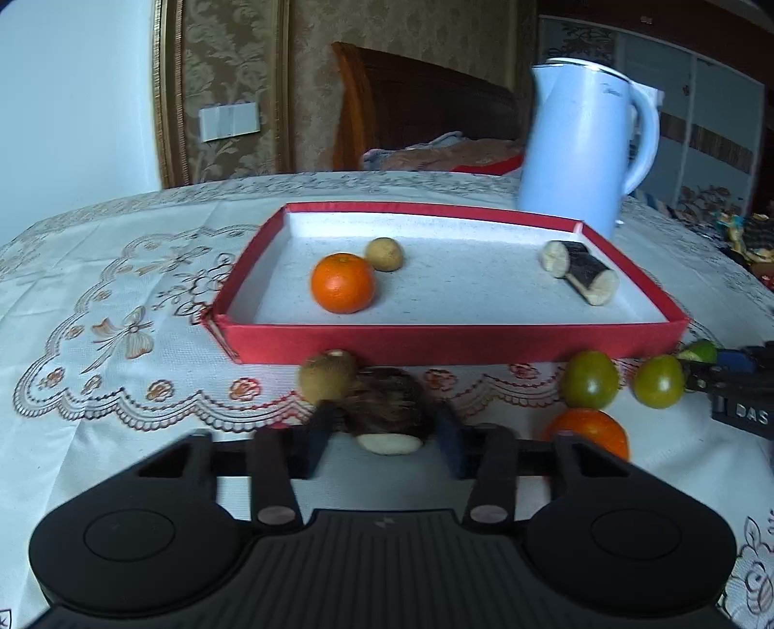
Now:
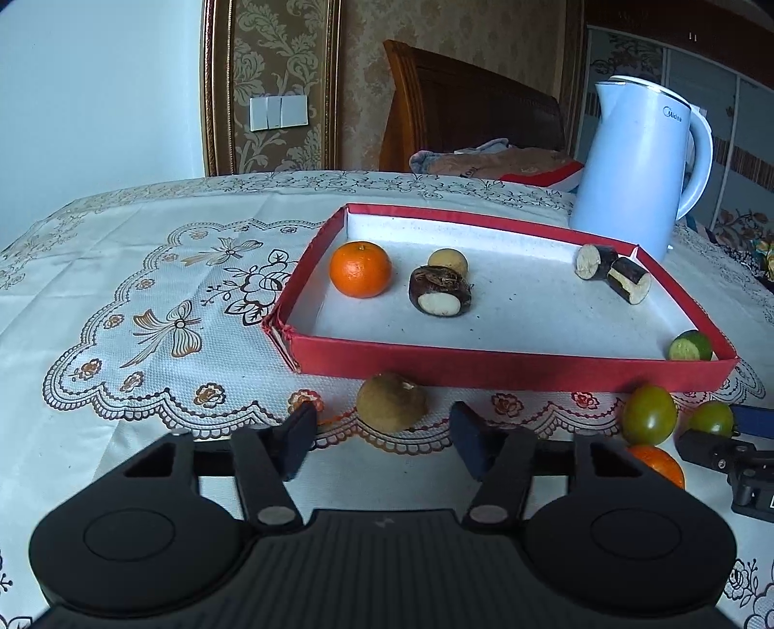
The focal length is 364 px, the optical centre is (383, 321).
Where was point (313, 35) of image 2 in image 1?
[261, 42]
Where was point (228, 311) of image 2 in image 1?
[177, 313]
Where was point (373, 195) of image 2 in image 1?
[318, 194]
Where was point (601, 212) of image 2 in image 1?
[545, 193]
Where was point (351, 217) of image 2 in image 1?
[291, 215]
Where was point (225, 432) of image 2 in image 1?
[172, 421]
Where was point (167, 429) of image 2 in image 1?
[124, 425]
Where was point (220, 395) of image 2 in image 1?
[170, 389]
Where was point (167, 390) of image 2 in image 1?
[122, 389]
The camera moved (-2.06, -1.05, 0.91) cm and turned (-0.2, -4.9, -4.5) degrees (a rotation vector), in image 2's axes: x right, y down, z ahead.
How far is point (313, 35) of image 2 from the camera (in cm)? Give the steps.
Match in image 1: (261, 42)
Lens distortion: too large to triangulate
Depth ≈ 74.8 cm
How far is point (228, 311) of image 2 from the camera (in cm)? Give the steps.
Match in image 1: (177, 313)
Lens distortion: too large to triangulate
Depth ≈ 23.6 cm
